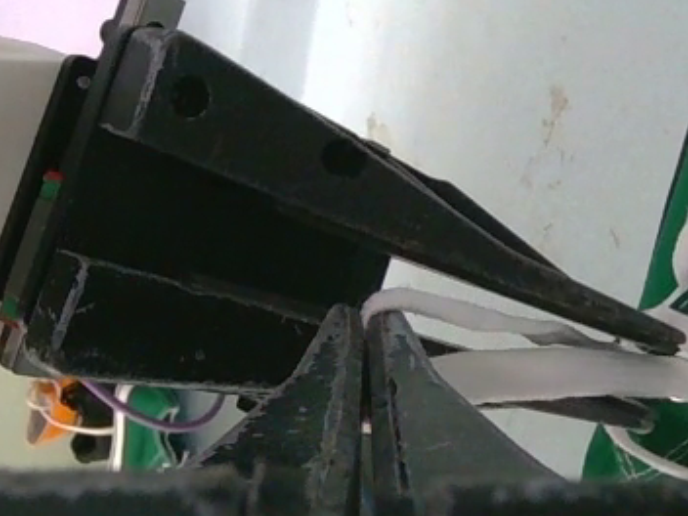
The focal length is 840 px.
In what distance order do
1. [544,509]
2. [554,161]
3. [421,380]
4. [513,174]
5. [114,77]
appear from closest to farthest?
[544,509] → [421,380] → [114,77] → [554,161] → [513,174]

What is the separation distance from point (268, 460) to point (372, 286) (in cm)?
10.5

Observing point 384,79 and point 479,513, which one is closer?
point 479,513

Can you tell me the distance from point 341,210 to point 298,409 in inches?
2.95

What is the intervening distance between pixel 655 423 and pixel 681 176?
0.068 meters

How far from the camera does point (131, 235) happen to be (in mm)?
165

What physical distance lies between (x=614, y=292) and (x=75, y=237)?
0.219 meters

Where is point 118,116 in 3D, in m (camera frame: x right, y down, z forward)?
(-0.042, -0.026, 0.155)

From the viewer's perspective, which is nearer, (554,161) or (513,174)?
(554,161)

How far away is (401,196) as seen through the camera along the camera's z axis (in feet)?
0.549

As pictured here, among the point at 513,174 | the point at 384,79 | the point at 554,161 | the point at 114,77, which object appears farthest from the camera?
the point at 384,79

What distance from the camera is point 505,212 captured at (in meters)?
0.366

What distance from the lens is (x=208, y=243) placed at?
0.560 ft

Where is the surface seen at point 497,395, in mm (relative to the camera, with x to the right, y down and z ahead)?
(31, 28, 170)

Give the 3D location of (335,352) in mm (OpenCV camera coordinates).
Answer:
(-1, 13, 116)

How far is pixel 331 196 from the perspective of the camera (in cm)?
16.5

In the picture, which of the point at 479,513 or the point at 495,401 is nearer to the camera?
the point at 479,513

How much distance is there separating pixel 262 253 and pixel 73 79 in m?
0.051

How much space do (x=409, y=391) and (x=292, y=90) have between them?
1.506 feet

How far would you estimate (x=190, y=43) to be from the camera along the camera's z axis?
0.498ft

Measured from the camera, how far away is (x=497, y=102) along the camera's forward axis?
0.354 meters

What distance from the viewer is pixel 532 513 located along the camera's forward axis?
1.32 inches

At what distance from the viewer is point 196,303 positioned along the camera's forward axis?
165 millimetres
